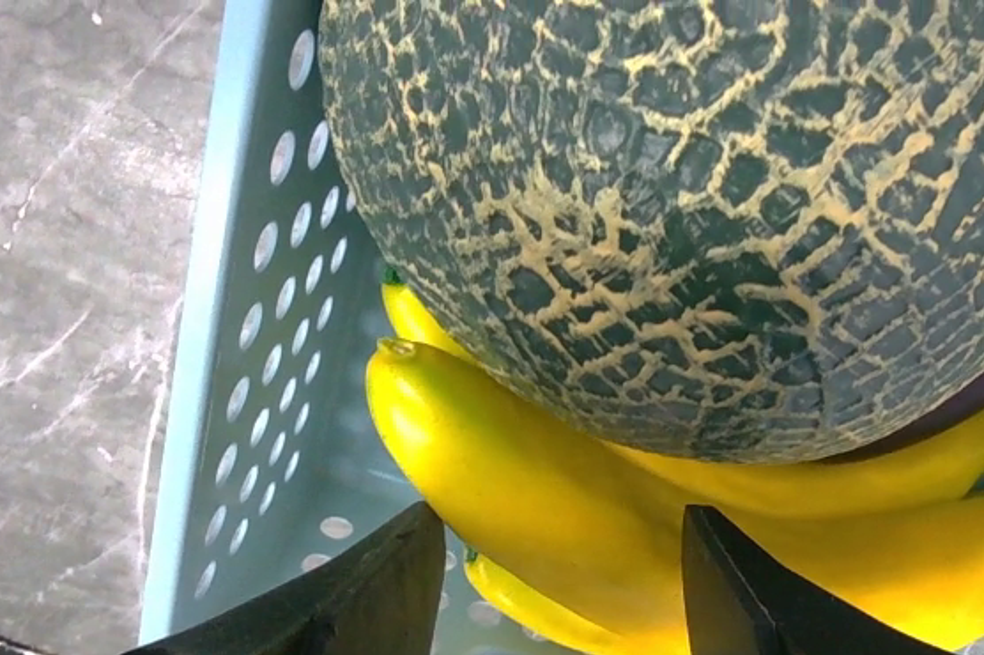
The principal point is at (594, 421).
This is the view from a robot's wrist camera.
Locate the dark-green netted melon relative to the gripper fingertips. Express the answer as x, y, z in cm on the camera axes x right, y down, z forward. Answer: [1.9, -3.8, -7.8]
